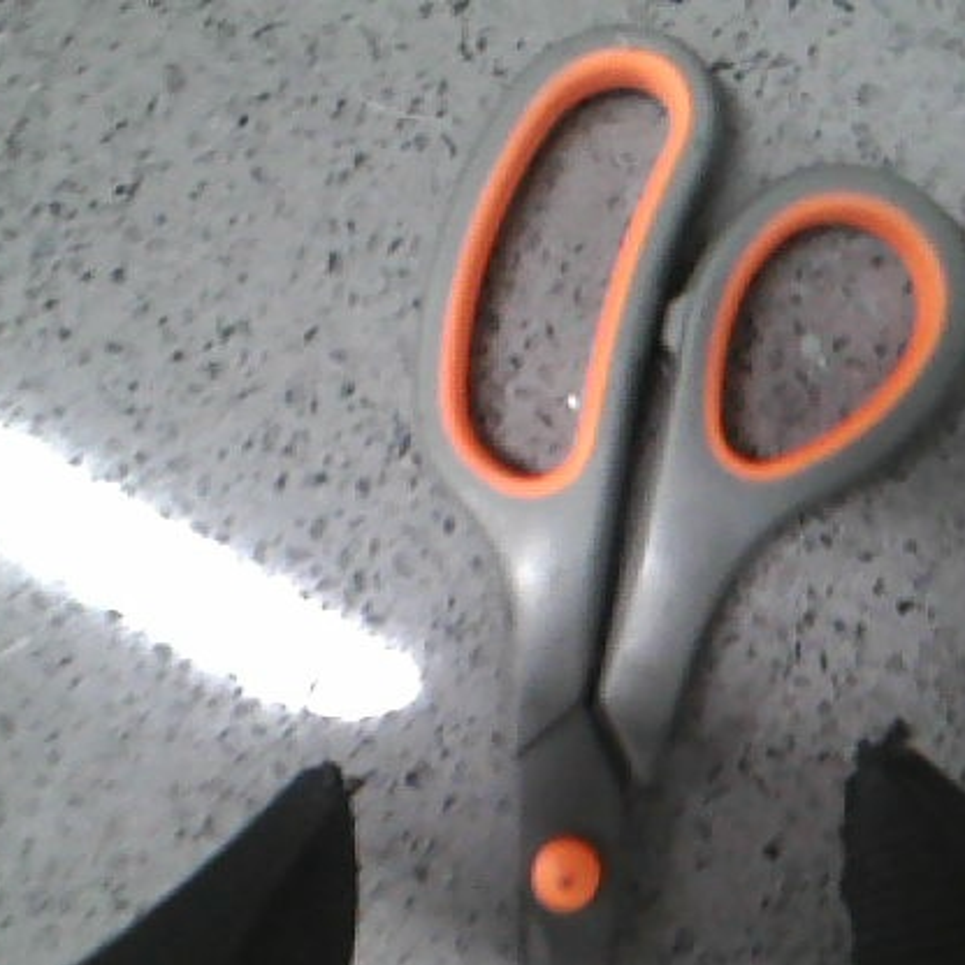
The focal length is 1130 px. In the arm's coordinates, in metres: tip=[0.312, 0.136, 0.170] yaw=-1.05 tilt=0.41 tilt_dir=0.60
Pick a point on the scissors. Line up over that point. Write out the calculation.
Scissors: pixel (613, 608)
Where the gripper would land: (625, 767)
Offset right in the image ≈ -0.001 m
Offset up in the image ≈ 0.022 m
Image right, in the arm's axes = (cos(yaw), sin(yaw)) = (cos(-1.05), sin(-1.05)) = (0.498, -0.867)
Image up, in the arm's axes = (-sin(yaw), cos(yaw)) = (0.867, 0.498)
Move = offset right × image right + offset up × image up = -0.001 × (0.498, -0.867) + 0.022 × (0.867, 0.498) = (0.019, 0.012) m
Goal = tip + move = (0.312, 0.136) + (0.019, 0.012) = (0.331, 0.148) m
Distance to move = √(0.019² + 0.012²) = 0.022 m
Lined up already (within 0.02 m)? 0.022 ≥ 0.02, so no
